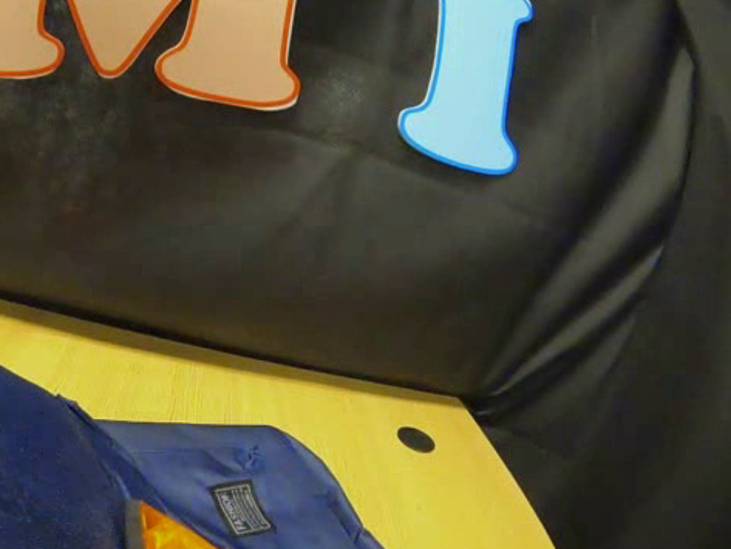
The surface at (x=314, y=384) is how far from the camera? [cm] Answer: ~64.3 centimetres.
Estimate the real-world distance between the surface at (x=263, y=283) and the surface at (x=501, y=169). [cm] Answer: ~34.6 centimetres.
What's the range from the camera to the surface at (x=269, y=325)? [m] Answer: ~0.602 metres.
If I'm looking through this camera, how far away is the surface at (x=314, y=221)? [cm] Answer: ~56.0 centimetres.
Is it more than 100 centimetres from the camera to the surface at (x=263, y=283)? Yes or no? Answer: No.
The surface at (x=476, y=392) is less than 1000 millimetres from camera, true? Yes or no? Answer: Yes.
